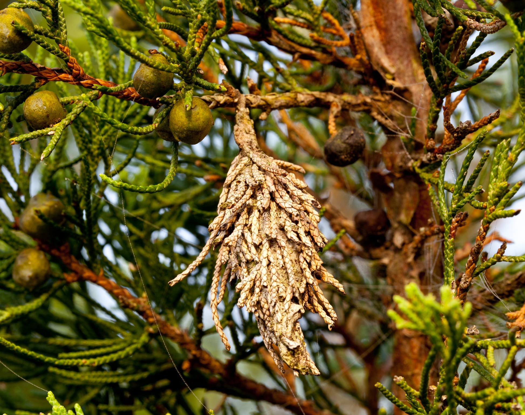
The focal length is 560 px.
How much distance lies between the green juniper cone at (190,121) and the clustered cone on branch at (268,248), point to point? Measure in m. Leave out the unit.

0.024

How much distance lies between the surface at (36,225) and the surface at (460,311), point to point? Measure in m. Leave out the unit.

0.090

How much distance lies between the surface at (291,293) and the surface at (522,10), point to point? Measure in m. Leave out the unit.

0.057

